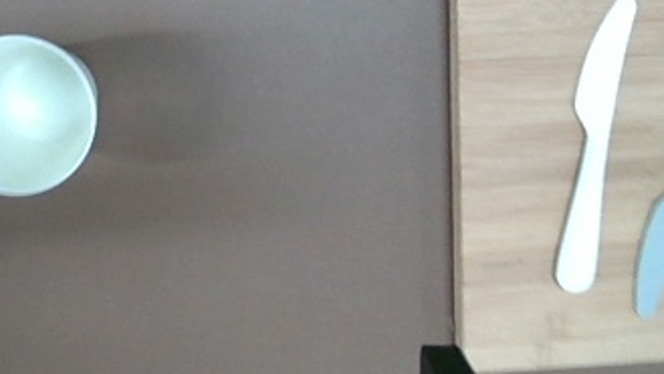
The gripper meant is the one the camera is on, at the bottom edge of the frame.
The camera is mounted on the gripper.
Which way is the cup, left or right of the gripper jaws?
To grasp the cup, the jaws have to slide left.

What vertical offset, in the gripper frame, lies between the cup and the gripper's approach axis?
The up/down move of the end effector in its own frame that lines it up with the cup is 0.4 cm up.

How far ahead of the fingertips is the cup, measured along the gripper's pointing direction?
The forward distance from the fingertips along the tool axis to the cup is 27.7 cm.

